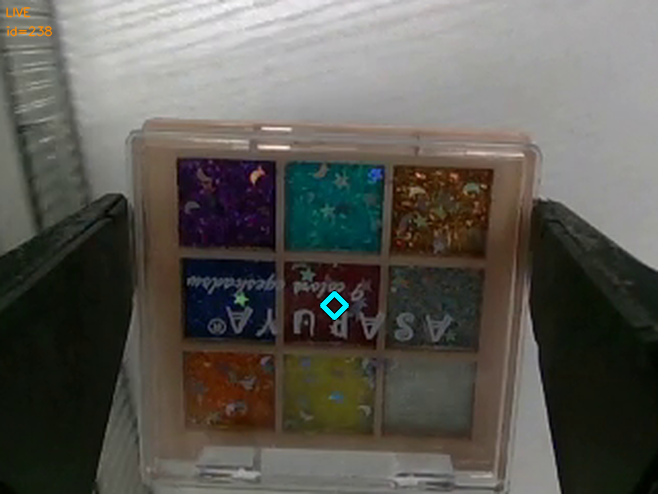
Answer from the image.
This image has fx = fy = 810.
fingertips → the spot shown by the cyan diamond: 16 mm
